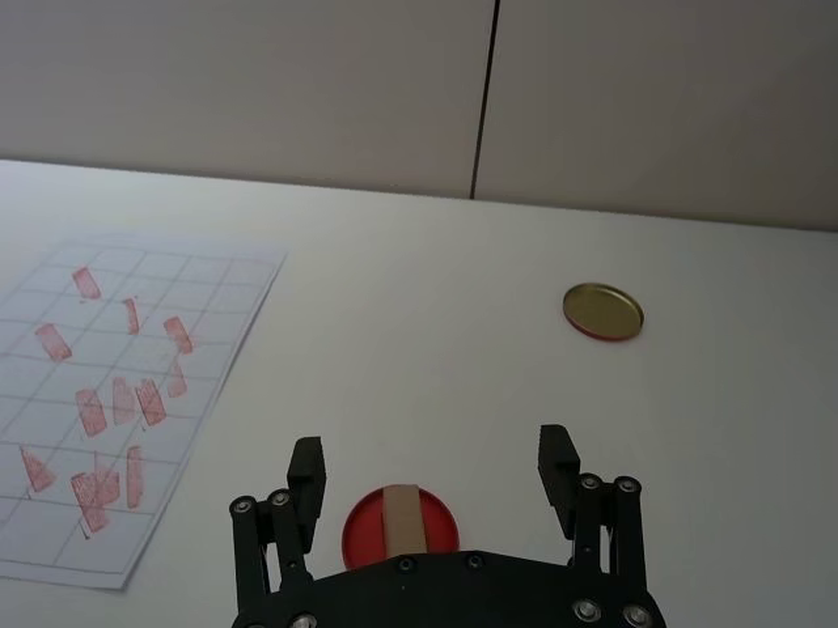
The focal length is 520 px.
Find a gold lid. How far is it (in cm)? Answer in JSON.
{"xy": [600, 310], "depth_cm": 40.7}
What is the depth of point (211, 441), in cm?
32.0
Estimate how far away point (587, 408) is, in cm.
34.6
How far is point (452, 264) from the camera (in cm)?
44.0
